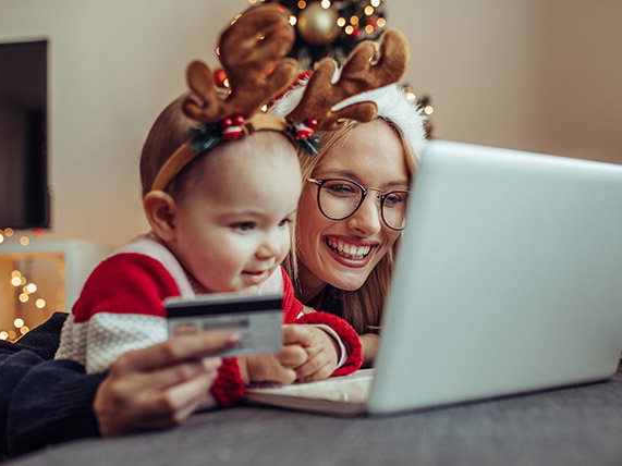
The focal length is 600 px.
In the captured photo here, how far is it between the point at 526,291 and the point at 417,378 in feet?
0.49

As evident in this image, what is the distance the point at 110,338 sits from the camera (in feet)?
2.15

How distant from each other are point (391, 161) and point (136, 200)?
2030 mm

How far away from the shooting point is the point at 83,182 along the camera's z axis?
9.77 ft

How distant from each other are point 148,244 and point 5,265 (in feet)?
6.73

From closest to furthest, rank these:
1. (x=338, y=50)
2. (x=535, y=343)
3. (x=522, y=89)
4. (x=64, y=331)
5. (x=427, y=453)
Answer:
1. (x=427, y=453)
2. (x=535, y=343)
3. (x=64, y=331)
4. (x=338, y=50)
5. (x=522, y=89)

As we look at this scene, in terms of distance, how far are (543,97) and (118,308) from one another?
2.50 metres

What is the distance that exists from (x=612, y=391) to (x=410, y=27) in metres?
2.39

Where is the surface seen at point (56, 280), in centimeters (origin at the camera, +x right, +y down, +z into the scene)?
(-124, 23, 289)

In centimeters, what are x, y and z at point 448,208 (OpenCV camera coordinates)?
(12, -2, 54)

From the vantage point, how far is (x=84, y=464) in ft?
1.52

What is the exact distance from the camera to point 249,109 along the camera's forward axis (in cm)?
72

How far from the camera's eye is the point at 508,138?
8.98ft

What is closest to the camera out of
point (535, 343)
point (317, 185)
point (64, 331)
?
point (535, 343)

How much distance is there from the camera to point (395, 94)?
4.07 feet

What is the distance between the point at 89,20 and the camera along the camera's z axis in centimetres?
299

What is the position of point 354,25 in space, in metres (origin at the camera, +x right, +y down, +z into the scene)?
(0.16, -0.76, 2.23)

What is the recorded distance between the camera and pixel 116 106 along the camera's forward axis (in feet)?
9.72

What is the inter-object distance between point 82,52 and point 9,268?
116cm

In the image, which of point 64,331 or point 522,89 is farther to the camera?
point 522,89

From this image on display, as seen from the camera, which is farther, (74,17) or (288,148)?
(74,17)

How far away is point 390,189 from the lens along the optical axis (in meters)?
1.17

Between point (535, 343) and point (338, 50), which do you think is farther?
point (338, 50)
